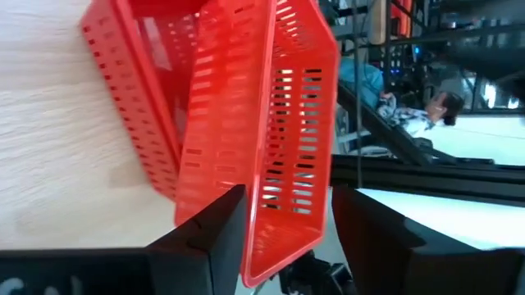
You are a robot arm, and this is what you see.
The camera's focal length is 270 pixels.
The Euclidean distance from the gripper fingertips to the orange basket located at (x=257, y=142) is 0.026 m.
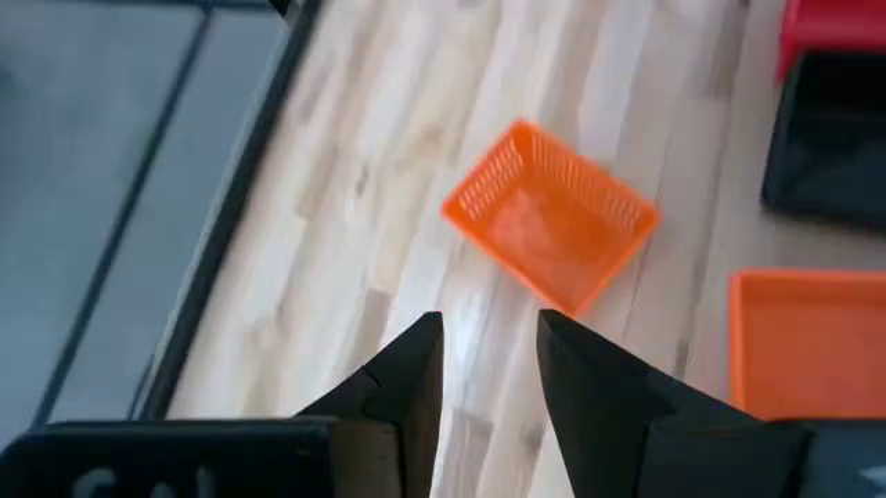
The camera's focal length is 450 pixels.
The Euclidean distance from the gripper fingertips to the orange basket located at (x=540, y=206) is 0.346 m.
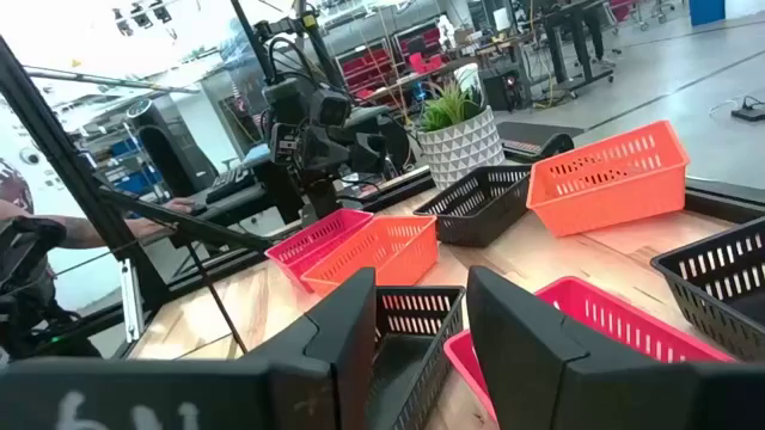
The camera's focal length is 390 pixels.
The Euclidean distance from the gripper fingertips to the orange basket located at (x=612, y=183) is 0.359 m.
